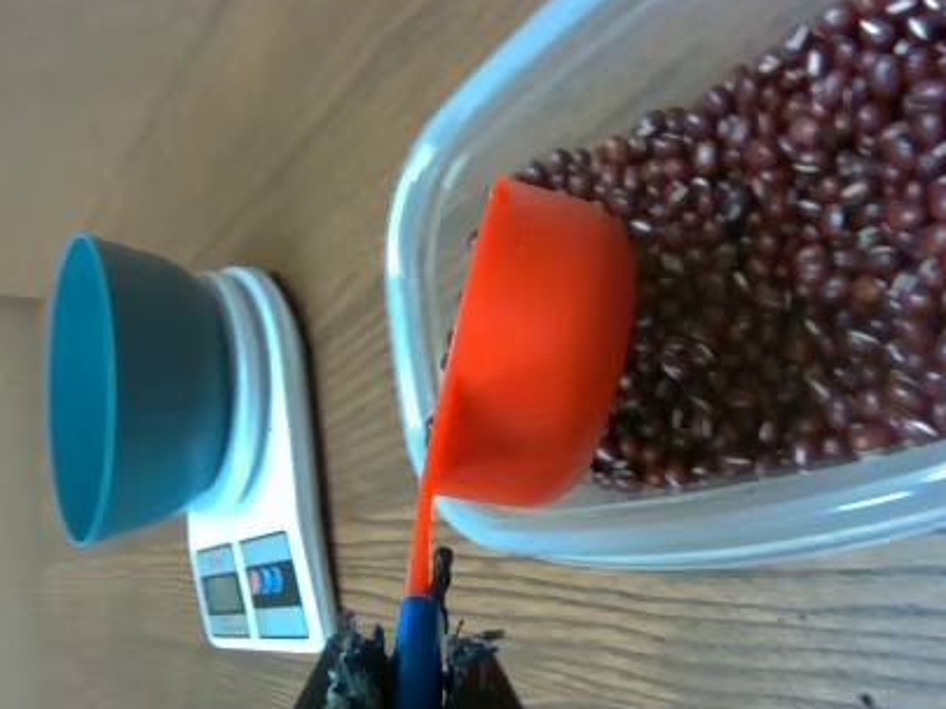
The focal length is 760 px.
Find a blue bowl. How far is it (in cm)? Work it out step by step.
Pixel: (141, 368)
Endpoints: (139, 251), (139, 525)
Span in the image = 525 - 251 = 274 px
Real span: about 13.7 cm
Distance from the camera = focal length * real span / span in the image = 760 * 13.7 / 274 = 38.0 cm
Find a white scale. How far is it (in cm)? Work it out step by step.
Pixel: (256, 532)
Endpoints: (224, 271), (270, 649)
Span in the image = sqrt((270 - 224)^2 + (649 - 271)^2) = 381 px
Real span: about 20.8 cm
Distance from the camera = focal length * real span / span in the image = 760 * 20.8 / 381 = 41.5 cm
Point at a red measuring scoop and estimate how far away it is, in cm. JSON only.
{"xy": [551, 279], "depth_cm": 13.0}
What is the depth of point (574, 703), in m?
0.255
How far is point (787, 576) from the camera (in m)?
0.196
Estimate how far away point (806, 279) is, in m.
0.172
